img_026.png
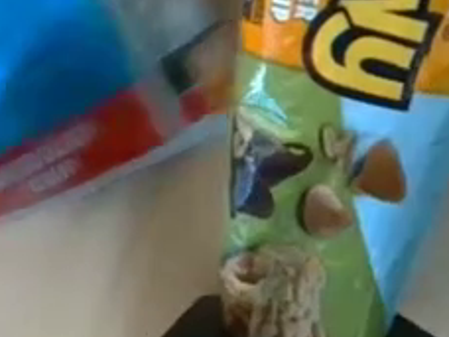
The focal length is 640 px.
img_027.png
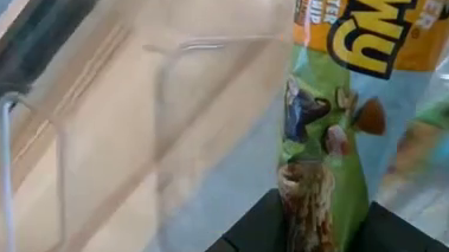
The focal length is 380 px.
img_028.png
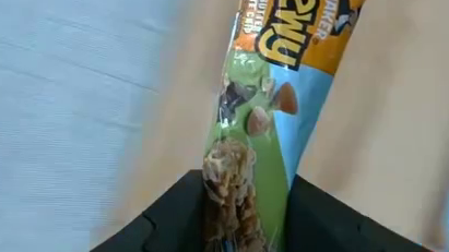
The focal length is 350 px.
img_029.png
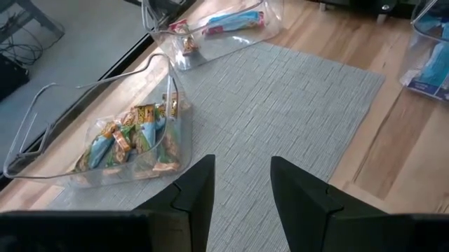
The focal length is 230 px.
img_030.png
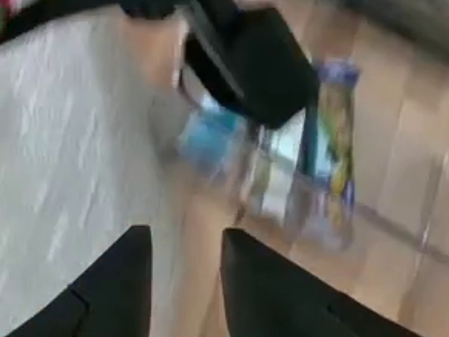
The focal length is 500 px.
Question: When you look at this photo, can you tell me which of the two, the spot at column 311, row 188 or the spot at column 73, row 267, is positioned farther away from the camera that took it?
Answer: the spot at column 311, row 188

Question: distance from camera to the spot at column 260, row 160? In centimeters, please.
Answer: 36.3 centimetres

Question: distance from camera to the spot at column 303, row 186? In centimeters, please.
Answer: 37.2 centimetres

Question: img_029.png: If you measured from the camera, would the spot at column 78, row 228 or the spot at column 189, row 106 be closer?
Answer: the spot at column 78, row 228

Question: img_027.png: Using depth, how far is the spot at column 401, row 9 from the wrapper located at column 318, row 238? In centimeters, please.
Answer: 5.3 centimetres

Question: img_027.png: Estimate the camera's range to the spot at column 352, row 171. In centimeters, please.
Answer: 8.2 centimetres

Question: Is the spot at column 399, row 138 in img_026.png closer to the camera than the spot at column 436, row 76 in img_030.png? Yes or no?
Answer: yes

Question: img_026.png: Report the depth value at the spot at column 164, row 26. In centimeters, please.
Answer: 10.4 centimetres

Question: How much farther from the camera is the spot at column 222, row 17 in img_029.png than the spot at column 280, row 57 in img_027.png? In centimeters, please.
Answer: 25.3 centimetres

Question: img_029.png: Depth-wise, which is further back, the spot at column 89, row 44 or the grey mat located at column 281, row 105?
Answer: the spot at column 89, row 44

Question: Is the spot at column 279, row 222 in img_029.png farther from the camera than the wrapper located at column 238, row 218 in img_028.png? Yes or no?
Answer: yes

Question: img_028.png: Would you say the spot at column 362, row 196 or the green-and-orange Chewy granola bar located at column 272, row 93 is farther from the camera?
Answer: the spot at column 362, row 196

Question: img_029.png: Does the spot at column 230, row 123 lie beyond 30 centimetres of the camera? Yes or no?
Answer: yes

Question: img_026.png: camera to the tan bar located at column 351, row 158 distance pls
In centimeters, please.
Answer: 7.6 centimetres

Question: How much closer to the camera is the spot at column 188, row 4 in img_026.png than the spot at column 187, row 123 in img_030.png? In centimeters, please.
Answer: 24.6 centimetres

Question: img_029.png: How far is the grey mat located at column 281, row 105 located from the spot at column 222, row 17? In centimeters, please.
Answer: 24.7 centimetres

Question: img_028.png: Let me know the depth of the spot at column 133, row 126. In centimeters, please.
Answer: 19.1 centimetres

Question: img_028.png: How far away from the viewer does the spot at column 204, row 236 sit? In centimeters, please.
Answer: 8.8 centimetres

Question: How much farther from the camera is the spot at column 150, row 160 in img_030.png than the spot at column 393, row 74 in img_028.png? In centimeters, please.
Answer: 13.3 centimetres

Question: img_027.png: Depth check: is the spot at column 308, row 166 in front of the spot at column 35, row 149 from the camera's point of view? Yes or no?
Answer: yes

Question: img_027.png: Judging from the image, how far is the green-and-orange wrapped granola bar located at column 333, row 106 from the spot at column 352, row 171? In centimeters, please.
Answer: 1.6 centimetres

